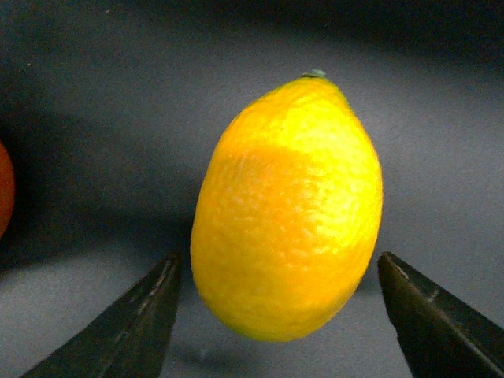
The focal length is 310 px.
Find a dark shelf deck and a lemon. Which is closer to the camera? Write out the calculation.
Dark shelf deck: at (95, 118), depth: about 13.3 cm
Lemon: at (287, 208), depth: about 7.1 cm
Depths: 7.1 < 13.3
Closer: lemon
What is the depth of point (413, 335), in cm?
8.2
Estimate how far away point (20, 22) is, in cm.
13.2
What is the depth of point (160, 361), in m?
0.09
